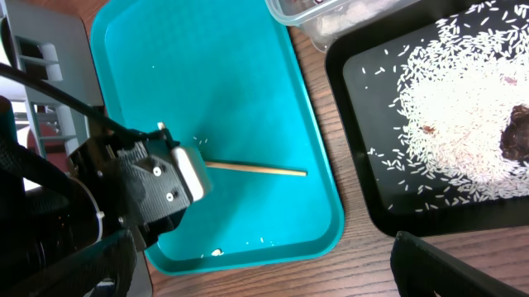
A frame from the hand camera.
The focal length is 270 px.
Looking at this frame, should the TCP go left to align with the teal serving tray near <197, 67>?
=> Yes
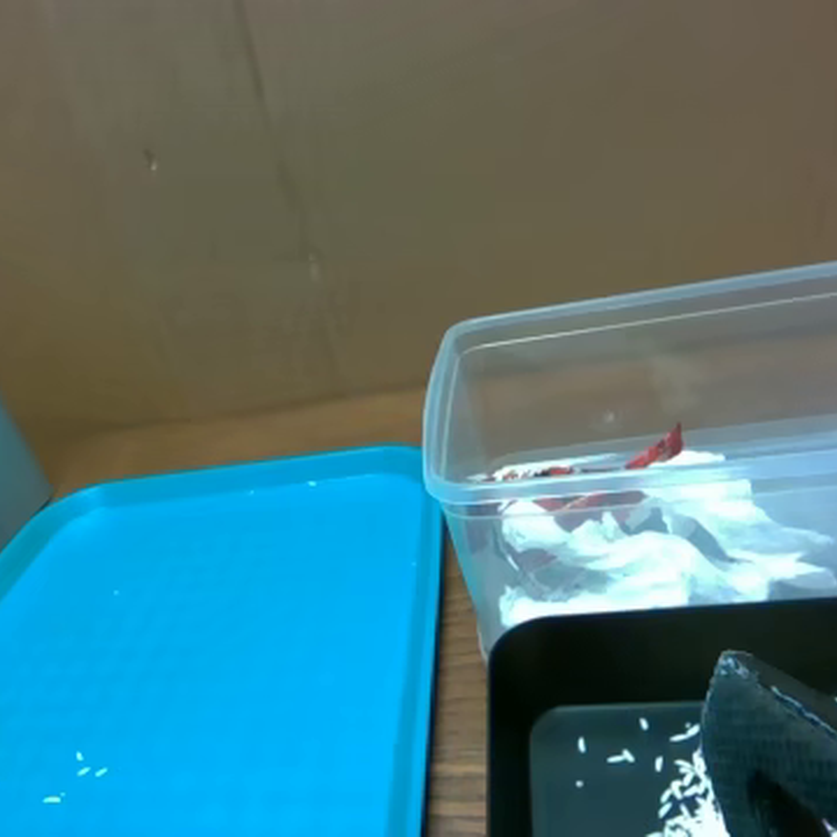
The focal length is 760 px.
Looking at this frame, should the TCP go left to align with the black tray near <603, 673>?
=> No
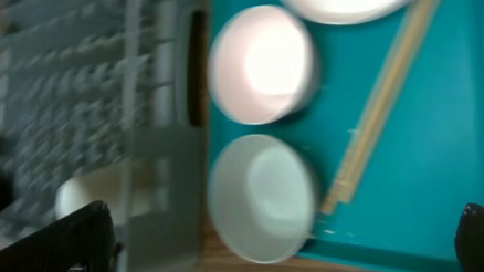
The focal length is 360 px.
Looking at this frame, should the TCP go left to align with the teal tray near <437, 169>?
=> No
